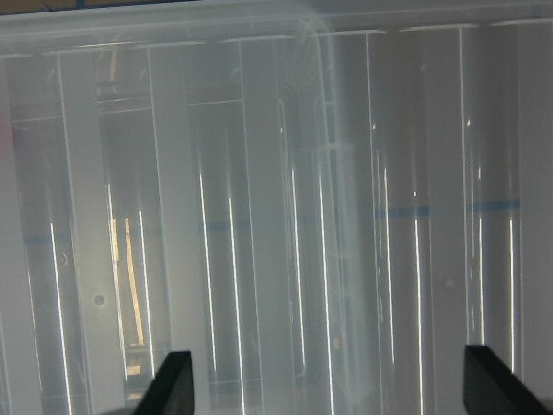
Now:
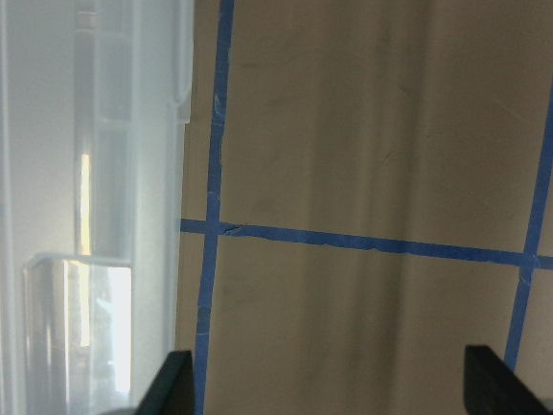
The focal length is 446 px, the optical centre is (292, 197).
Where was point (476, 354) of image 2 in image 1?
on the gripper
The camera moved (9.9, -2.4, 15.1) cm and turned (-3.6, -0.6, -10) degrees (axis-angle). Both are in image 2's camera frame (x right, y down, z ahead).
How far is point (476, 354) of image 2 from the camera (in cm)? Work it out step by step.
Same point in image 1: it moves with the camera, so can't triangulate
Depth ~ 13.6 cm
